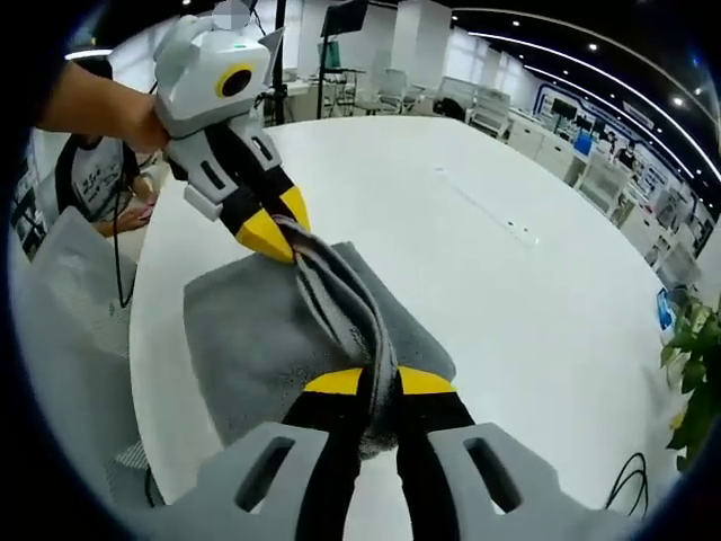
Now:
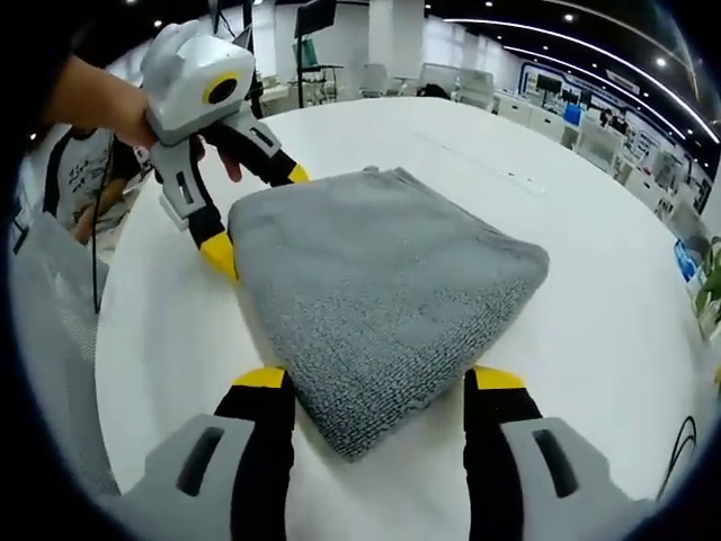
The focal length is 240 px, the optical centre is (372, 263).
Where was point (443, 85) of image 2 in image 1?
[460, 100]
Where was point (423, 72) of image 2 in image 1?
[441, 85]
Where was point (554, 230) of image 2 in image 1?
[536, 283]
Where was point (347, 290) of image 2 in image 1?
hidden
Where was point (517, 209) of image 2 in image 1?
[507, 261]
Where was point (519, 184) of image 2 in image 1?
[515, 234]
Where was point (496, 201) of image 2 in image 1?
[490, 253]
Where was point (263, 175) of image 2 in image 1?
moved
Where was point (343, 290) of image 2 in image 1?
hidden
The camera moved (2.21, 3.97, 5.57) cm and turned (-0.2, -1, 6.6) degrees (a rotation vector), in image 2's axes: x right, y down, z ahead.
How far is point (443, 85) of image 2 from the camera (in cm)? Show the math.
In image 1: (460, 100)
Lens distortion: too large to triangulate
Estimated depth ≈ 203.6 cm
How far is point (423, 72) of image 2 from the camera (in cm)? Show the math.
In image 1: (441, 85)
Lens distortion: too large to triangulate
Estimated depth ≈ 207.7 cm
